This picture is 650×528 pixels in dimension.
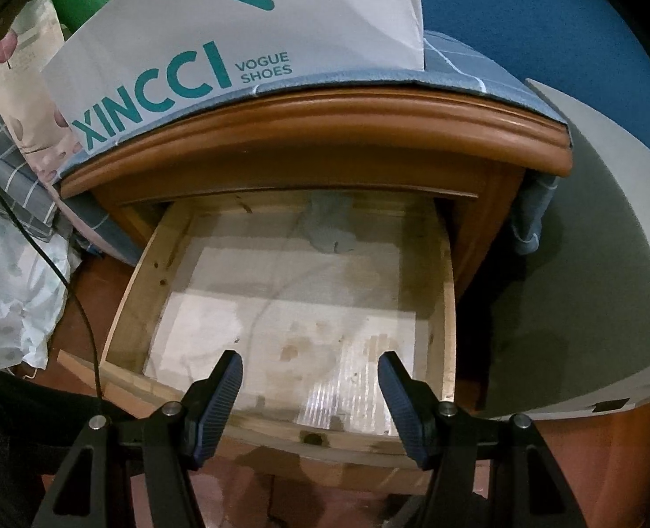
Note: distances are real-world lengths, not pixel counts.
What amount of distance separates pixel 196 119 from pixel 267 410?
242 mm

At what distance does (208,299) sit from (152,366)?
0.346 ft

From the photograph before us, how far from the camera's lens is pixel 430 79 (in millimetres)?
111

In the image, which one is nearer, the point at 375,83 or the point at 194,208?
the point at 375,83

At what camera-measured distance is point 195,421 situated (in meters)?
0.063

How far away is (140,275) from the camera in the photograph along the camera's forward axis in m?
0.258

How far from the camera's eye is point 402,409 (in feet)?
0.276

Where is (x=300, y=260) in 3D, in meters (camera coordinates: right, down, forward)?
(-0.027, -0.004, 0.301)

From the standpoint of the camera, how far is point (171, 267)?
0.307 meters

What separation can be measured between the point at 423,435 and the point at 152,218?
14.32 inches

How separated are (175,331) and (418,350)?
0.260 m

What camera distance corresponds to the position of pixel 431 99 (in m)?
0.112

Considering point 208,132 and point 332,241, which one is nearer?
point 208,132

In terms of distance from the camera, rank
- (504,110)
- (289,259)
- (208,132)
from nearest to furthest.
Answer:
(504,110) < (208,132) < (289,259)

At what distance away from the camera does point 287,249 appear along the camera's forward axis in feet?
1.021

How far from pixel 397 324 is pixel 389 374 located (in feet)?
0.502

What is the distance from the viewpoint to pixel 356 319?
258 millimetres

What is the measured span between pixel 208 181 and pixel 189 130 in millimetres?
73

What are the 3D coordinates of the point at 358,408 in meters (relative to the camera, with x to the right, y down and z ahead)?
(0.031, 0.126, 0.213)

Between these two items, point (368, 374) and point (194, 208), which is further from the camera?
point (194, 208)

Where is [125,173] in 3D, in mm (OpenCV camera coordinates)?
(-157, -76, 163)

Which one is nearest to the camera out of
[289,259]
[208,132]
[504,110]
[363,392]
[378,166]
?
[504,110]

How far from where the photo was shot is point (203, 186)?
0.215 m
